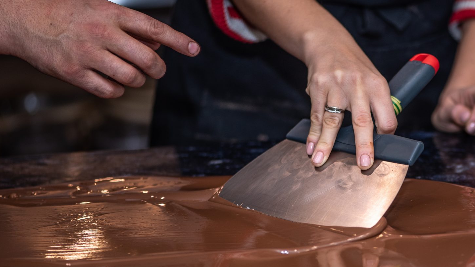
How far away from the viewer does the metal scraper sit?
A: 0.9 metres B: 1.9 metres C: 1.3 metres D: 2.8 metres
A
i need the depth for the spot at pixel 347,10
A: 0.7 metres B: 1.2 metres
B
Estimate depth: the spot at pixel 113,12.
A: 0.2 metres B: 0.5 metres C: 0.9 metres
C
